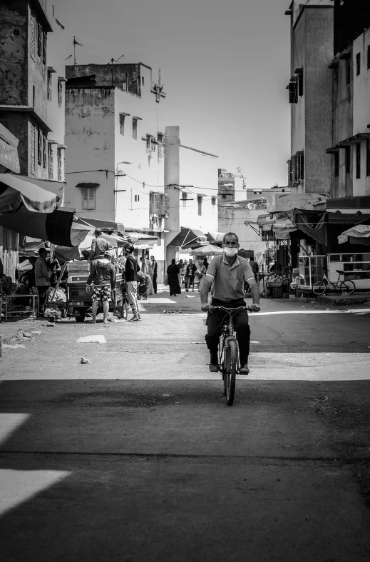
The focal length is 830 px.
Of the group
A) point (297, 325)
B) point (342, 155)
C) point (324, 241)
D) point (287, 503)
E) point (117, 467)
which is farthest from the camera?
point (342, 155)

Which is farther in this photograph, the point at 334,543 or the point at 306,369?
the point at 306,369

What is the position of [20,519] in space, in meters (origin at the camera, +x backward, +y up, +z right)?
(-4.88, -1.40, -0.97)

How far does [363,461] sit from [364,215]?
89.6 ft

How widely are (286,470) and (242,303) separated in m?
3.72

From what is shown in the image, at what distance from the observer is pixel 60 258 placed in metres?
25.3

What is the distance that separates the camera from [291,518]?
4.93 meters

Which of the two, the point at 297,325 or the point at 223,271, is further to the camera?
the point at 297,325

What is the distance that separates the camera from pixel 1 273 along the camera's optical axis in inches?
835

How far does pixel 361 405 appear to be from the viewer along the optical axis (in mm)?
8891

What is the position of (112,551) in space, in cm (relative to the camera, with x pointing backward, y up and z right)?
(-432, -141, -38)

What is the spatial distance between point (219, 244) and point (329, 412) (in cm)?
6791

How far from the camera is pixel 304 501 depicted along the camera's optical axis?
5.27m

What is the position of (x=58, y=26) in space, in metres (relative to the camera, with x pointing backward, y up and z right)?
(-37.00, 11.32, -5.63)

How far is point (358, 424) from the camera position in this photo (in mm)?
7852

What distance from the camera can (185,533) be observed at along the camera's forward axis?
4.61 meters

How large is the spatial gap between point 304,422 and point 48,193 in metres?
8.79

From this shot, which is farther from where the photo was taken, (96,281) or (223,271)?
(96,281)

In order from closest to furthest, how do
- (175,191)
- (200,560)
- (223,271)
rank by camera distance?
(200,560) < (223,271) < (175,191)

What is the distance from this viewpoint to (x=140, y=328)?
19.8 meters

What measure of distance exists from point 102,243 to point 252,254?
46093 mm

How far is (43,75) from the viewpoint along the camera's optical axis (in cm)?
3275

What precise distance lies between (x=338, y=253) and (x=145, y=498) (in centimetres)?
2847
